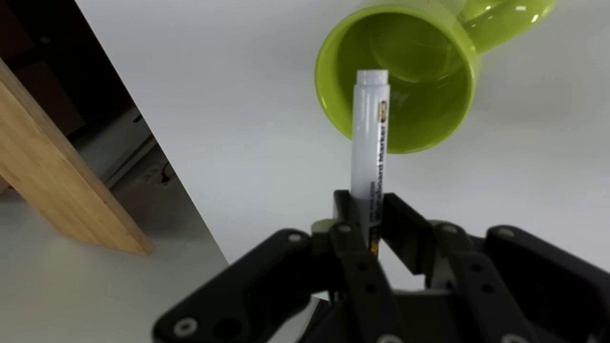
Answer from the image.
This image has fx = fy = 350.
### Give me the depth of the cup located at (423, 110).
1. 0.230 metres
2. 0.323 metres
1

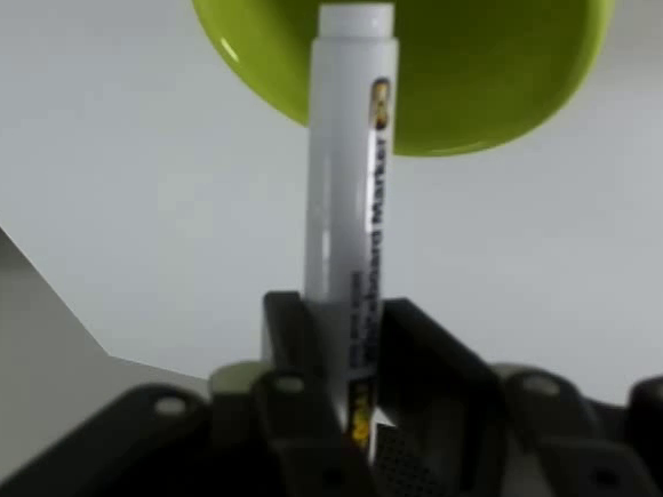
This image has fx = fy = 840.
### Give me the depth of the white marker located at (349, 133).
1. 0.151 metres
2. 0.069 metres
1

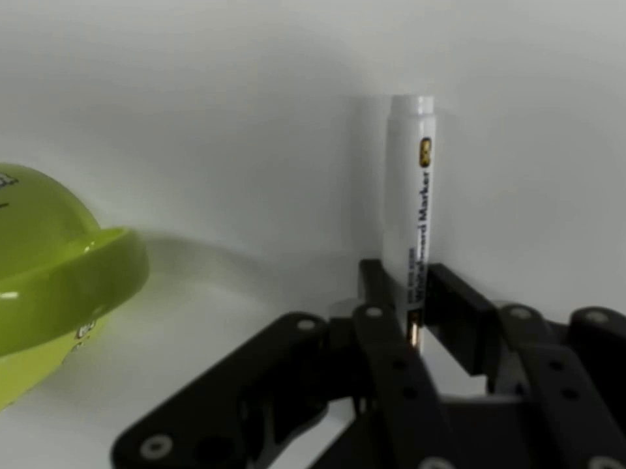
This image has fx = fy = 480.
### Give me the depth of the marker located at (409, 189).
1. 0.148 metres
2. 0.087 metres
1

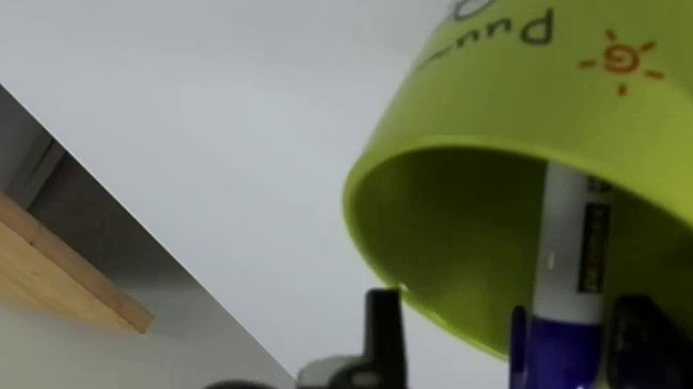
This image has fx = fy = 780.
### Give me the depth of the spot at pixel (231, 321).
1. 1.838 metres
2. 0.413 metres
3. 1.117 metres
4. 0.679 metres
3

